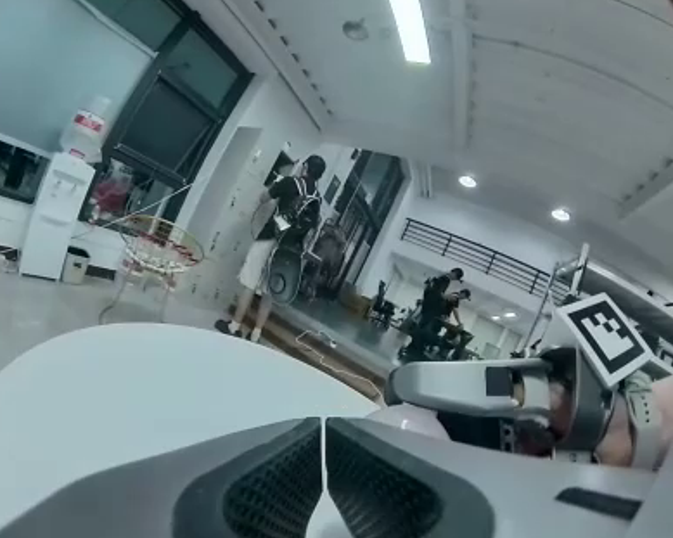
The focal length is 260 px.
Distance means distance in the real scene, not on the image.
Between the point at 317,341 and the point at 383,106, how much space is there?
276.5cm

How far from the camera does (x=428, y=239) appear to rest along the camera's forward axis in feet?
20.62

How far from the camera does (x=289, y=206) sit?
1.90 metres

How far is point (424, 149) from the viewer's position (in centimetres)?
290.0

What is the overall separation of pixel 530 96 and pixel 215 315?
135.04 inches

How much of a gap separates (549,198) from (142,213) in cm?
418.9

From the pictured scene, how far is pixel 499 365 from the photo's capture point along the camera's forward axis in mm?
140

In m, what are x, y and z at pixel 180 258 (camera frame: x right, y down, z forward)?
(-1.338, -0.108, 2.048)

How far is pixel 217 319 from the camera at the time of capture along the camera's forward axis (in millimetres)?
2312

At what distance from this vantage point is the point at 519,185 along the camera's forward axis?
8.117 ft

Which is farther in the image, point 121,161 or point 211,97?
point 211,97

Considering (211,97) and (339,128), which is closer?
(211,97)

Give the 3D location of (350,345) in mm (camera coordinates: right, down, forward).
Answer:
(156, 831, 2777)

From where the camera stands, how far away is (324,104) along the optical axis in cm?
323.6

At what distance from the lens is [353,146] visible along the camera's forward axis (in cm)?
329.1

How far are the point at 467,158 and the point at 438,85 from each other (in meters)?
0.88

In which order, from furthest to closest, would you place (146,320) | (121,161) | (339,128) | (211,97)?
(339,128), (211,97), (121,161), (146,320)

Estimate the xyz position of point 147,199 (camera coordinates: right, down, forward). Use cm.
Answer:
(-187.4, -73.2, 224.6)

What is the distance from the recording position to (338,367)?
2.40 metres

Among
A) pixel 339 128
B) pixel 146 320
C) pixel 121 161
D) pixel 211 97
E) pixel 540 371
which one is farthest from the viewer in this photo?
pixel 339 128

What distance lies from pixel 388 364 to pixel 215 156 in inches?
112.11

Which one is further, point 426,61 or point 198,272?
point 198,272

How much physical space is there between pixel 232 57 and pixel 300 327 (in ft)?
10.11
